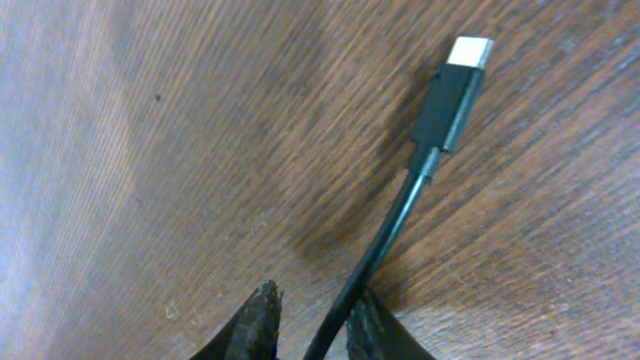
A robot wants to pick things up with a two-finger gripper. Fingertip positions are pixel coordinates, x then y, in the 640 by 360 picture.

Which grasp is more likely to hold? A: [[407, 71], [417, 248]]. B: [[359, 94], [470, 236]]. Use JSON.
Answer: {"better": "B", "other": "slips"}

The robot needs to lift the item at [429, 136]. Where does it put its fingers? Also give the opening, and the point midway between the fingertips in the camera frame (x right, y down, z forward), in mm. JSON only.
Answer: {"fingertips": [[373, 125], [501, 168]], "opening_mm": 34, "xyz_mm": [30, -9, 85]}

